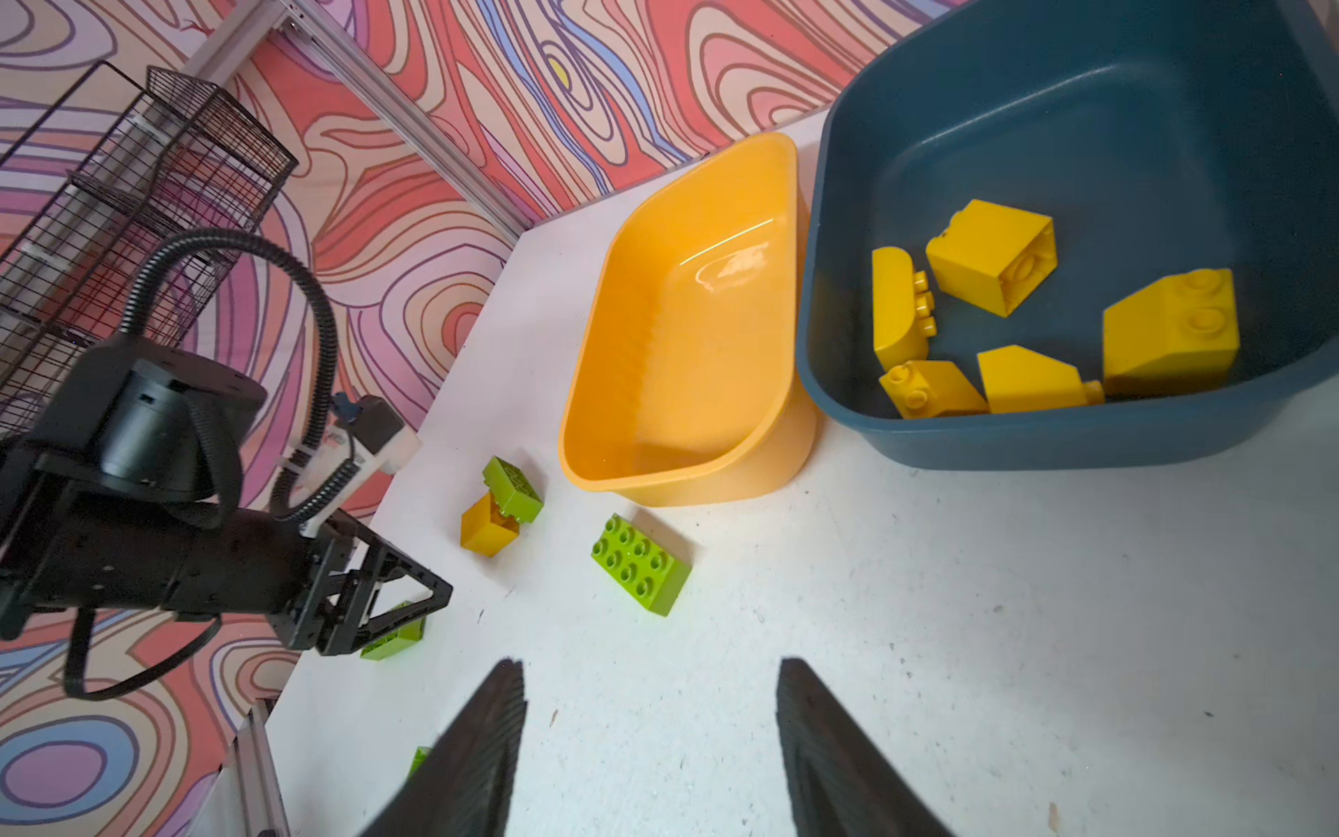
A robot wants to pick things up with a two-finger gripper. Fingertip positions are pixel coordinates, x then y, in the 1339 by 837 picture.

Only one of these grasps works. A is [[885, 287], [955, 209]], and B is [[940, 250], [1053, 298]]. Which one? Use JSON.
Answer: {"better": "B", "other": "misses"}

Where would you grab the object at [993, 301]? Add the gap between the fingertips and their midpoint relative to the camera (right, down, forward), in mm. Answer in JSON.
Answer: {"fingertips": [[962, 327], [1062, 231]], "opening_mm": 60, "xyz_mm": [182, -63, 231]}

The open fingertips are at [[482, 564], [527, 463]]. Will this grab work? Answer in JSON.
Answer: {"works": true}

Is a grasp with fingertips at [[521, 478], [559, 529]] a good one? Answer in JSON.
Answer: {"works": false, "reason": "finger_hits_object"}

